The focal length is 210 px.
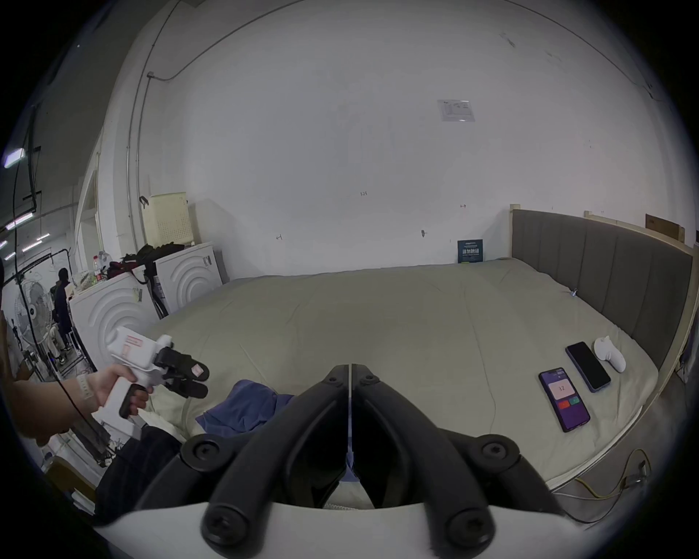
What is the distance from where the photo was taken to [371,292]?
889 millimetres

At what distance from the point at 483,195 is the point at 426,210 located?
395 millimetres

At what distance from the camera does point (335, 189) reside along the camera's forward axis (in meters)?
1.24

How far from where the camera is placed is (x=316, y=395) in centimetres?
7.8

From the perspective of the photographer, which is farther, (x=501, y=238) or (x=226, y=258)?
(x=226, y=258)

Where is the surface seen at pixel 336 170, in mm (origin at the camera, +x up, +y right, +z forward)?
(696, -83, 1191)

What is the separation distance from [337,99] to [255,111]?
657 millimetres

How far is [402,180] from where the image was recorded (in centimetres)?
113.5

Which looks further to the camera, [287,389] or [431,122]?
[431,122]

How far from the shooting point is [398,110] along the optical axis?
0.98m

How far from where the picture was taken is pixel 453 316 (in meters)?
0.60

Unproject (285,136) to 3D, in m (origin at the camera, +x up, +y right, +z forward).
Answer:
(0.993, -0.447, 1.166)

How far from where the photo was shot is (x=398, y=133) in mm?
1037

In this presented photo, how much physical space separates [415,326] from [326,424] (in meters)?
0.56

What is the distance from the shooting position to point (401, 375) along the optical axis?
0.42 meters

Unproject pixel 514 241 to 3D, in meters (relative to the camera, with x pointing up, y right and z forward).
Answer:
(0.231, 0.982, 0.960)

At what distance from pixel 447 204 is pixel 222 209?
5.575ft

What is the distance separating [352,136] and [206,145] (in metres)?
1.32

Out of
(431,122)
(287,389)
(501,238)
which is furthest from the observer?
(501,238)

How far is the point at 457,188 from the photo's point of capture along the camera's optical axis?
107.3 centimetres

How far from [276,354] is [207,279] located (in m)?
1.24

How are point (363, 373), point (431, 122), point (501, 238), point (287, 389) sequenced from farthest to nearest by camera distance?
point (501, 238), point (431, 122), point (287, 389), point (363, 373)

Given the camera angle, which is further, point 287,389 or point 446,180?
point 446,180
